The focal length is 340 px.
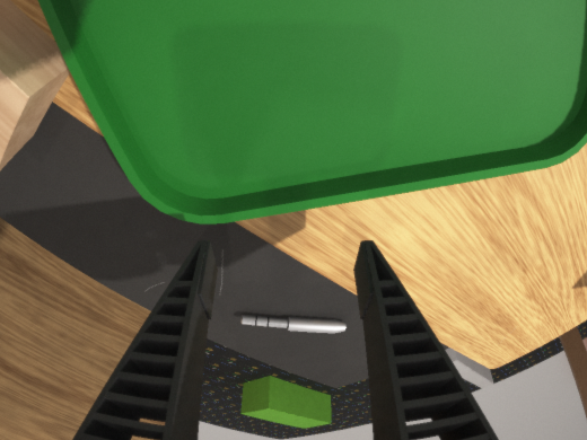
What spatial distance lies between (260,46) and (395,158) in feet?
0.212

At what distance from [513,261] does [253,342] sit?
0.610 ft

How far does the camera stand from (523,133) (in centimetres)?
11.5

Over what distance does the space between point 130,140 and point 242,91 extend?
0.046 metres

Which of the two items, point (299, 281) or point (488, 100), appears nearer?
point (488, 100)

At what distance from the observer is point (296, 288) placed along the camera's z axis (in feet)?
0.632

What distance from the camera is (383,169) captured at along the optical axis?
0.129 m

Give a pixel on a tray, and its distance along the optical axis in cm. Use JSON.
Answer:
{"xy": [331, 58], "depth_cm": 9.9}

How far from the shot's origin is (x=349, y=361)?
0.886 ft

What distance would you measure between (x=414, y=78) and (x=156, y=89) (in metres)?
0.088

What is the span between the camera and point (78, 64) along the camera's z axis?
3.40 inches

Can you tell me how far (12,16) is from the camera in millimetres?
76

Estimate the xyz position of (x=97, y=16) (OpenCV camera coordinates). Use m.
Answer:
(-0.063, -0.065, 0.085)

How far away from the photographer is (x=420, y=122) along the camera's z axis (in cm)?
11.4

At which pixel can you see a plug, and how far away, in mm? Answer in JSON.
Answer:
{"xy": [296, 323], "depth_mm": 208}

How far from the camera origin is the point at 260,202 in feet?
0.432

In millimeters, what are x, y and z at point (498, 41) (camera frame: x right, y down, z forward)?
(70, -59, 91)

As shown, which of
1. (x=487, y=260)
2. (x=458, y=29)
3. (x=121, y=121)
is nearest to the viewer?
(x=458, y=29)

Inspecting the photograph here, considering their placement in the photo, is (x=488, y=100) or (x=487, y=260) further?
(x=487, y=260)
